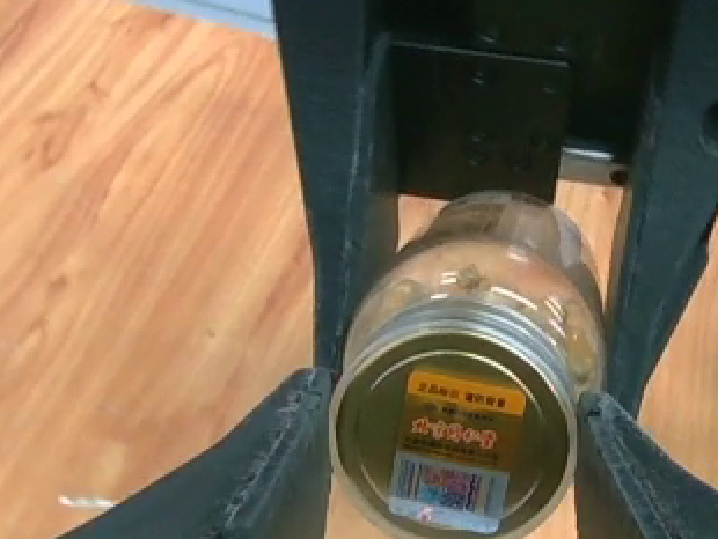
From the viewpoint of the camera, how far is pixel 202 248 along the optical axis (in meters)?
0.529

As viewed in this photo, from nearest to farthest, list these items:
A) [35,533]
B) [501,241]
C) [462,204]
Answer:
[501,241], [462,204], [35,533]

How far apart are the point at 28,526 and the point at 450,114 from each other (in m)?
0.304

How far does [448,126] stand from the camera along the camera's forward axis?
0.203 metres

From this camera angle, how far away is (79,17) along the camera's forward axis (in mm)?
670

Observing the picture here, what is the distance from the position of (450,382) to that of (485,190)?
0.088 meters

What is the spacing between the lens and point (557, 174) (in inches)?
8.23

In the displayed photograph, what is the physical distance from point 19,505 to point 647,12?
35.6cm

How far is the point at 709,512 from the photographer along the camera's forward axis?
8.8cm

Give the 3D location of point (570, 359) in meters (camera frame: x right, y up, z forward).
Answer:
(0.036, -0.015, 0.148)

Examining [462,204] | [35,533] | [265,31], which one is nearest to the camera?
[462,204]

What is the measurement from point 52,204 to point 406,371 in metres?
0.446

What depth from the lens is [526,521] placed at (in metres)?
0.141

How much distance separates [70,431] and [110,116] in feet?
0.768

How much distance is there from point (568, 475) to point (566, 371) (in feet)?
0.055

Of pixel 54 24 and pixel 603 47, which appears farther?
pixel 54 24

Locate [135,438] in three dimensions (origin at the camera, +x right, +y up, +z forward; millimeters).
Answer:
(-105, -81, 443)

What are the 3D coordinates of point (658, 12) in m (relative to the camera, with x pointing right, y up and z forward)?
(0.058, 0.050, 0.170)

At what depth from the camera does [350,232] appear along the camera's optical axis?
0.579 feet

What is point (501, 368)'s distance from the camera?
137mm

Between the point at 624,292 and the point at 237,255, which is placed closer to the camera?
the point at 624,292

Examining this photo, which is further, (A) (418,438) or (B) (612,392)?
(B) (612,392)

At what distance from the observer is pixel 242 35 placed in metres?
0.672
